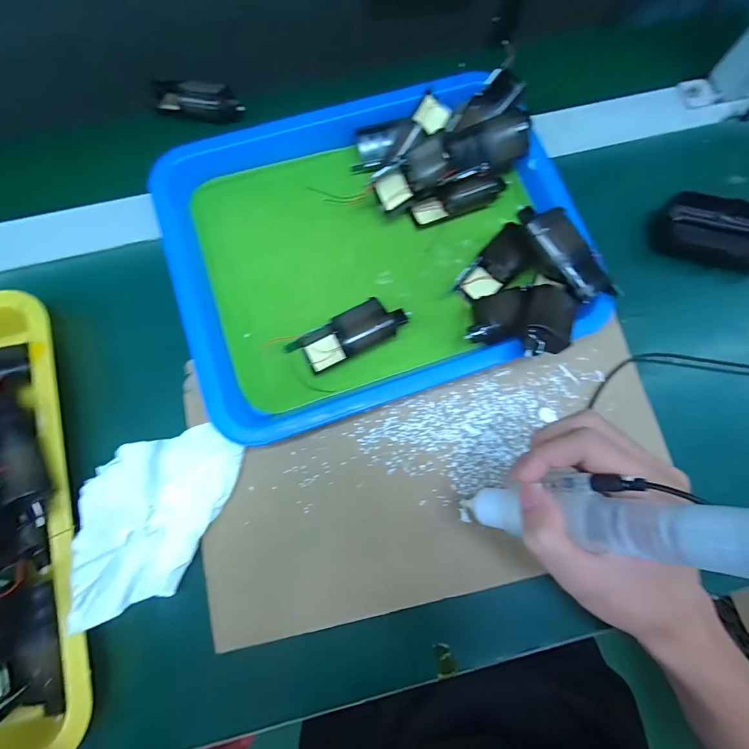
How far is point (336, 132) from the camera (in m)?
0.301
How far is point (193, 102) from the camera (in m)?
0.358
